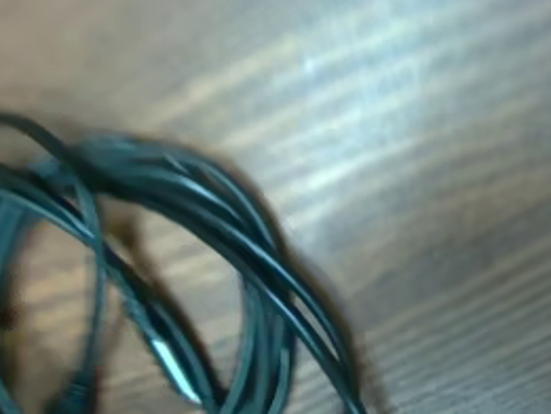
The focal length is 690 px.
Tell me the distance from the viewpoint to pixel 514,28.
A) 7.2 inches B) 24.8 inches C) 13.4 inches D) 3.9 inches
A)

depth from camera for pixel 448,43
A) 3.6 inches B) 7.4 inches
B)

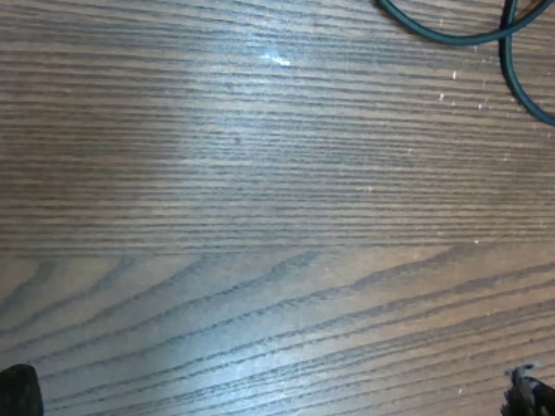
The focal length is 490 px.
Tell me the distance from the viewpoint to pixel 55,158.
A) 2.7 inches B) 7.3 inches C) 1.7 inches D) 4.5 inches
B)

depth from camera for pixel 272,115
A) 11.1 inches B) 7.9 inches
B)

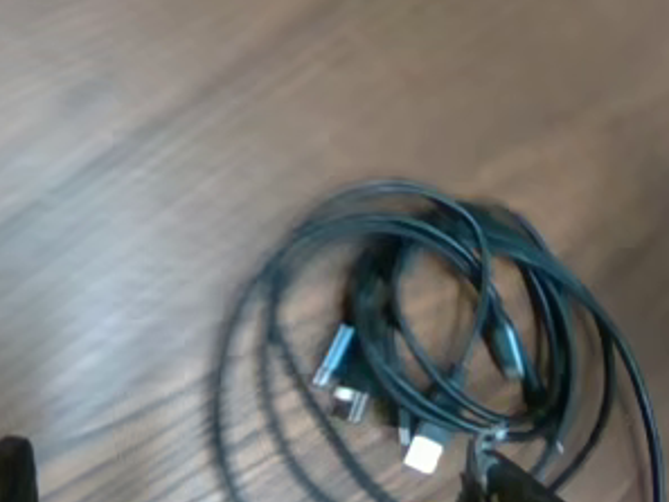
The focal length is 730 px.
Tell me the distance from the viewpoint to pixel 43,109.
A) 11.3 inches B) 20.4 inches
A)

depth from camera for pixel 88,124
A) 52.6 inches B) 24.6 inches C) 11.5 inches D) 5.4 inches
C)

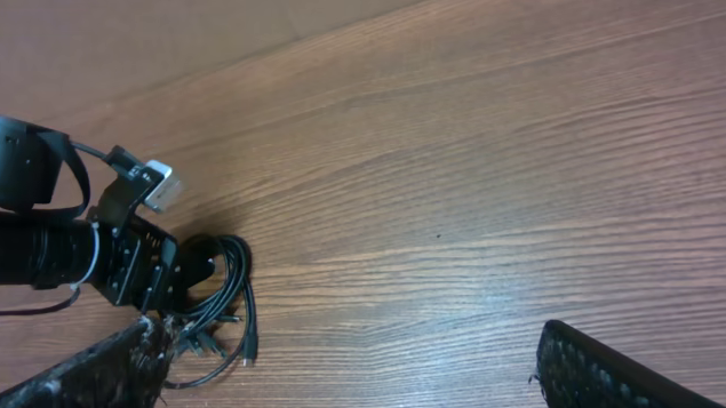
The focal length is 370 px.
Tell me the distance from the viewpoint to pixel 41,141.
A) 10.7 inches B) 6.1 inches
A)

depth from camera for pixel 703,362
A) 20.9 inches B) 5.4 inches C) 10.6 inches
C)

